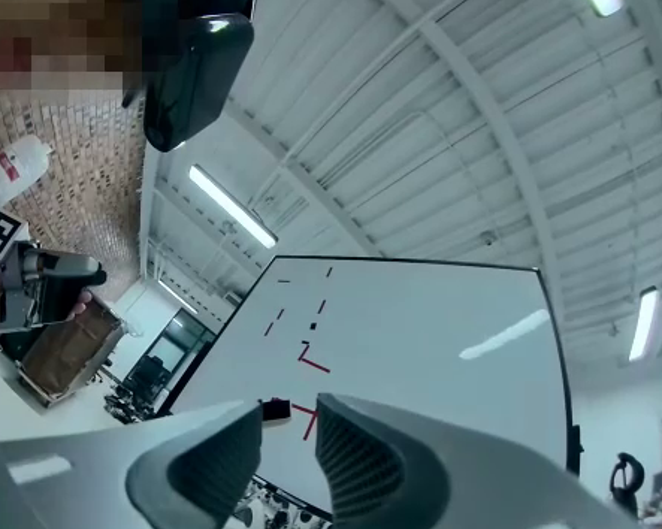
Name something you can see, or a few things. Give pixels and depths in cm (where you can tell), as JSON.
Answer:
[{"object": "whiteboard", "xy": [435, 351], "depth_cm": 61.5}, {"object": "eraser", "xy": [274, 410]}]

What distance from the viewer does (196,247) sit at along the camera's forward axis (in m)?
3.56

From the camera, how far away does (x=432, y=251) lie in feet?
7.47

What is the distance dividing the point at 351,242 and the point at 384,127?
41.69 inches

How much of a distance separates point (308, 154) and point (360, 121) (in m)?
0.56

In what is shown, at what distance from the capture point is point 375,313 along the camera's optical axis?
0.77 meters

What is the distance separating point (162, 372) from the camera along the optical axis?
415.0 cm

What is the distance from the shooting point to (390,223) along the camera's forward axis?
2.23 meters

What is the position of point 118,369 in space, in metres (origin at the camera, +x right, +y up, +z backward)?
(-4.805, -2.393, -3.451)

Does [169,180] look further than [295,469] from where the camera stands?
Yes

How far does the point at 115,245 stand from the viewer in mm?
2596

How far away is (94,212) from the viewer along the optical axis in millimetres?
1722

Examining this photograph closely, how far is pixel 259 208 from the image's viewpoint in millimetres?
2589

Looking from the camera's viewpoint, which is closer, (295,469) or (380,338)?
(295,469)

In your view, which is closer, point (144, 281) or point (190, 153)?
point (190, 153)

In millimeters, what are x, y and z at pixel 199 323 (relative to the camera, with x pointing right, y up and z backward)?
(-3281, -1472, -4936)

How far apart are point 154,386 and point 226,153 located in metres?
5.47

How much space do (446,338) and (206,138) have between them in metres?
2.76
